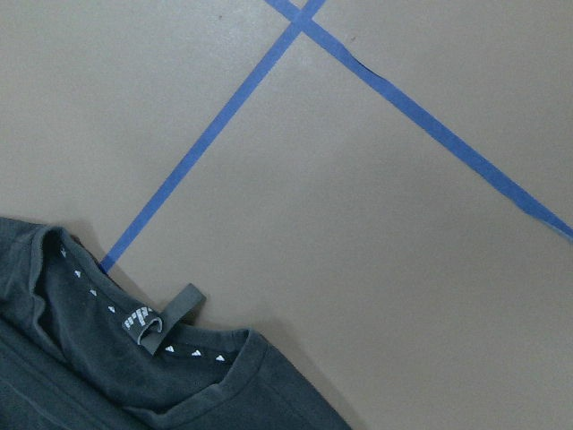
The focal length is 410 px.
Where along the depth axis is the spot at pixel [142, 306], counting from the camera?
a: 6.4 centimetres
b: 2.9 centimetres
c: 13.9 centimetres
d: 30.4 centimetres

d

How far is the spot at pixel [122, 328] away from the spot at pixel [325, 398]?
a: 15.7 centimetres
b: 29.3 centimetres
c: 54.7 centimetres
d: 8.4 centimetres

a

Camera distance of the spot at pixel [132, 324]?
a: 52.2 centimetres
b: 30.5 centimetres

b

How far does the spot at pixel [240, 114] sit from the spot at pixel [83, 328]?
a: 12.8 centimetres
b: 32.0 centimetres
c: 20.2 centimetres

c

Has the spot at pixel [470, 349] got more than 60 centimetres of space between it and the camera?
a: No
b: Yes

a

